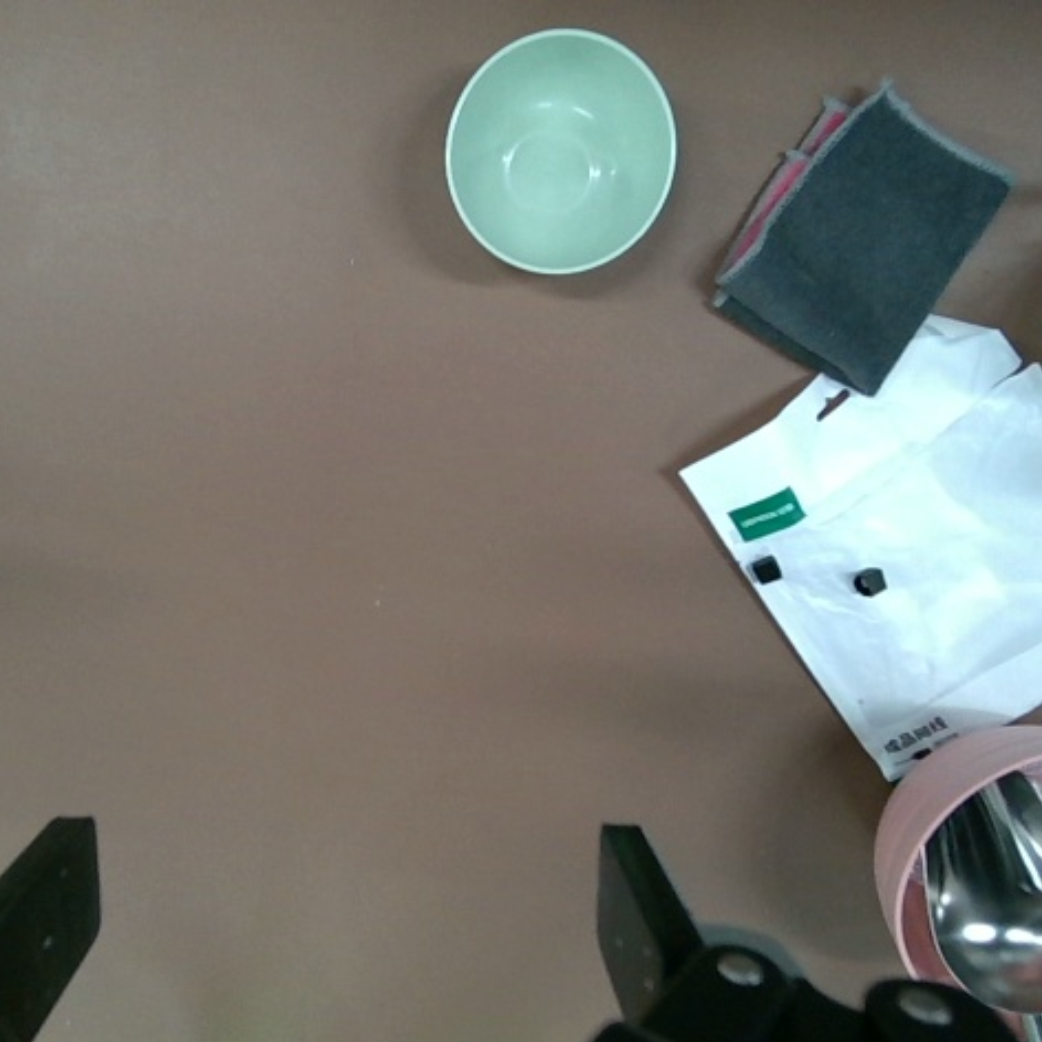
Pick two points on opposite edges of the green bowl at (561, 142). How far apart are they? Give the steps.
Actual size ~ 12.0 cm
Opposite edges: (447, 151), (674, 151)
Apparent size = 674 - 447 = 227 px
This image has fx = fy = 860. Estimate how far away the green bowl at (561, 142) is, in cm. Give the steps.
Distance = focal length * actual size / apparent size = 860 * 12.0 / 227 = 45.5 cm
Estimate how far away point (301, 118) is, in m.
0.495
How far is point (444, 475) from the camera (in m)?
0.541
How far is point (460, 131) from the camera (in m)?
0.457
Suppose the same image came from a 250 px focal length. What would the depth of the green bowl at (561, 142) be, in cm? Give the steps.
Distance = focal length * actual size / apparent size = 250 * 12.0 / 227 = 13.2 cm
